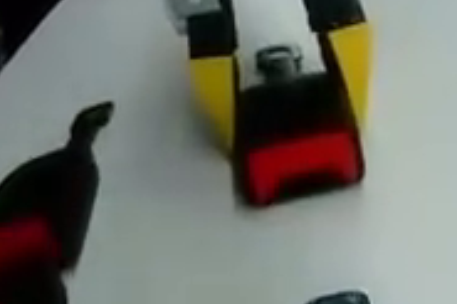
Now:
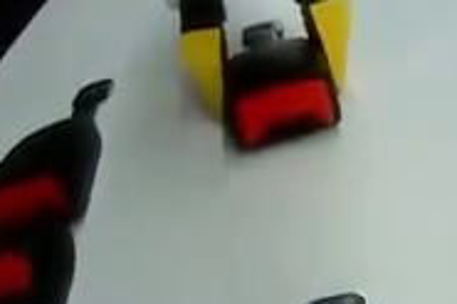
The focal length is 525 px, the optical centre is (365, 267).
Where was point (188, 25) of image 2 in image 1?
[197, 52]
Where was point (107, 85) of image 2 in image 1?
[107, 108]
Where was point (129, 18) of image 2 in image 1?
[134, 36]
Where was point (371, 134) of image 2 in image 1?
[392, 181]
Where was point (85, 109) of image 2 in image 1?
[82, 136]
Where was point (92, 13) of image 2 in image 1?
[97, 26]
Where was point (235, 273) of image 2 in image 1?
out of view
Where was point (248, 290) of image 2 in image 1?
out of view
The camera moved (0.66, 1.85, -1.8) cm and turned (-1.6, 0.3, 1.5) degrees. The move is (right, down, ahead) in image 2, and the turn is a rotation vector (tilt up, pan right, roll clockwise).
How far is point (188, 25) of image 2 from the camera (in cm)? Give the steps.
Match in image 1: (197, 52)
Lens distortion: too large to triangulate
Depth by eye ≈ 23.3 cm
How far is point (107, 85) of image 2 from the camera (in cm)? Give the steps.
Match in image 1: (107, 108)
Lens distortion: too large to triangulate
Depth by eye ≈ 31.9 cm
